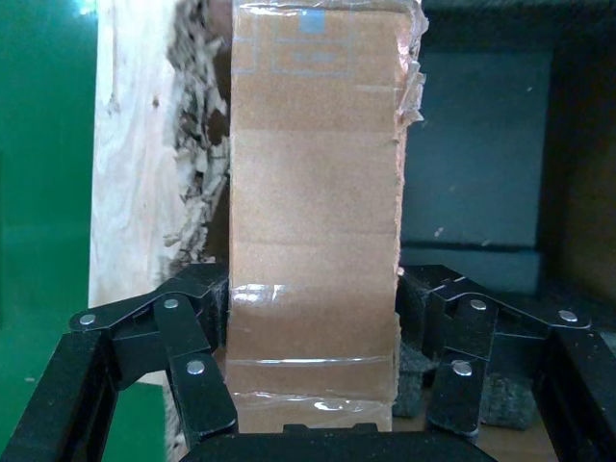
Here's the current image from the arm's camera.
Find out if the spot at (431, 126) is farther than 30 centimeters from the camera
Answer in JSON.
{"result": true}
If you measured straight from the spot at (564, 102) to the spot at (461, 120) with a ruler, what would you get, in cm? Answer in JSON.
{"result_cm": 8.3}
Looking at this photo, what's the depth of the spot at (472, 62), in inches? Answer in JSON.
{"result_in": 14.3}
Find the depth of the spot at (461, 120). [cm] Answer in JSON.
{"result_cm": 36.9}
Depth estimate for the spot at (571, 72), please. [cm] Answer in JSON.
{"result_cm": 35.6}
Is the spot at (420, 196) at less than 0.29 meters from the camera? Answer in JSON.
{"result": false}
